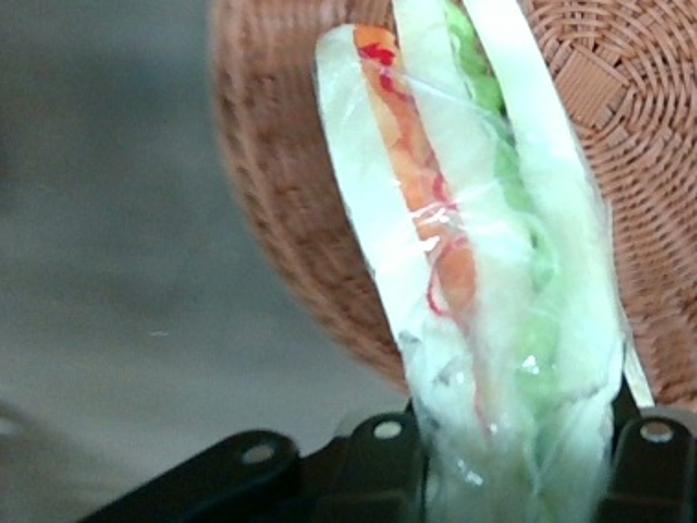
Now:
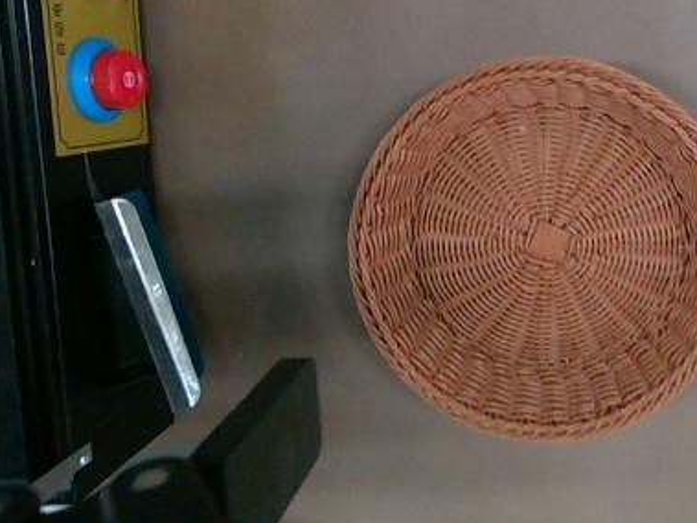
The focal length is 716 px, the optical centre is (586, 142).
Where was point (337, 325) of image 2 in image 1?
[206, 167]
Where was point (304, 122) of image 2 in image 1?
out of view
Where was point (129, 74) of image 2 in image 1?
out of view
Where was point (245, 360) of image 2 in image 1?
[52, 196]
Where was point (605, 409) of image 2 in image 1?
hidden
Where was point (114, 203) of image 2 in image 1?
out of view
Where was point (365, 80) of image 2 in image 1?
out of view
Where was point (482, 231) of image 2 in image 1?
hidden
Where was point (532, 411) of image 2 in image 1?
hidden
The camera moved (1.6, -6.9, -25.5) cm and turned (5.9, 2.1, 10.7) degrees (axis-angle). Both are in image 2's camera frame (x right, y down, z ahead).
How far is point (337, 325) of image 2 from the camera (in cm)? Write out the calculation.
In image 1: (206, 167)
Lens distortion: small
Without the rotation = (206, 167) rotated by (-5.9, -2.1, -10.7) degrees = (185, 318)
Parallax in x = 185 − 337 = -152 px
Pixels from centre = 185 − 586 = -401 px
Depth = (focal length × move right − pixels from centre × move ahead) / parallax = (716 × 1.6 − (-401) × (-25.5)) / (-152) = (1145.6 − 10225.5) / (-152) = -9079.9 / (-152) = 59.7 cm
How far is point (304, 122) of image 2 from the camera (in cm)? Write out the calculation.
In image 1: out of view, so can't triangulate
Depth ≈ 56.8 cm
